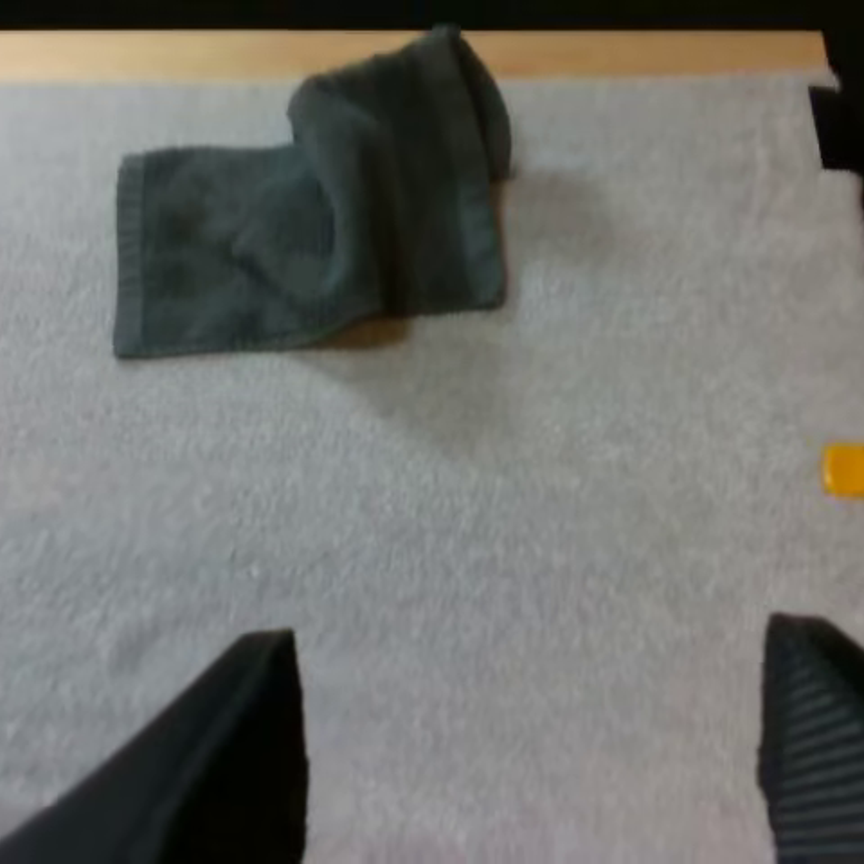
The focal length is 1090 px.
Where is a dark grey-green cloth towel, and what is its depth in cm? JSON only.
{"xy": [270, 247], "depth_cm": 54.9}
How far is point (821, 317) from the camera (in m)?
0.540
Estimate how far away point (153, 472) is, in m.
0.518
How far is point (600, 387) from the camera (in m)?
0.523
